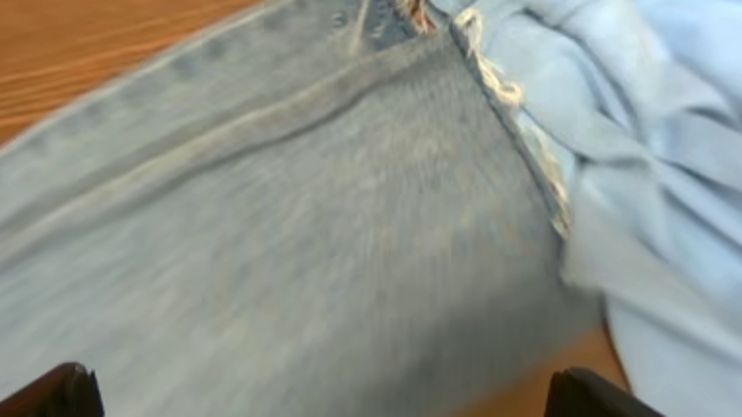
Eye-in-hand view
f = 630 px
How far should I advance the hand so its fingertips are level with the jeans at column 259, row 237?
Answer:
14.4 centimeters
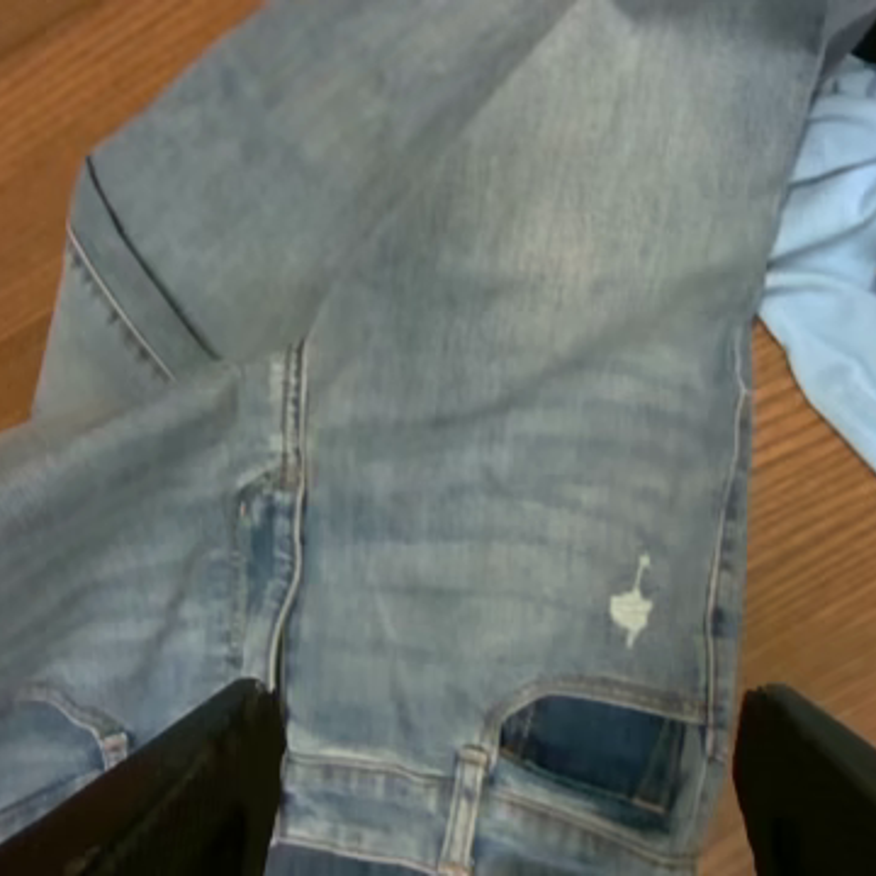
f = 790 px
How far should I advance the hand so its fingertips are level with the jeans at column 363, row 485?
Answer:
26.7 centimeters
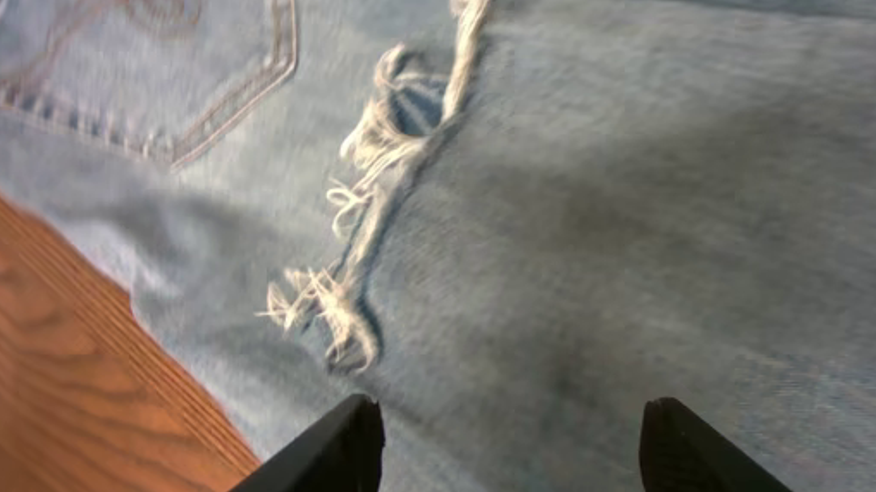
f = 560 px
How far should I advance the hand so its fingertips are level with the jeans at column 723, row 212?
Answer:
7.3 centimeters
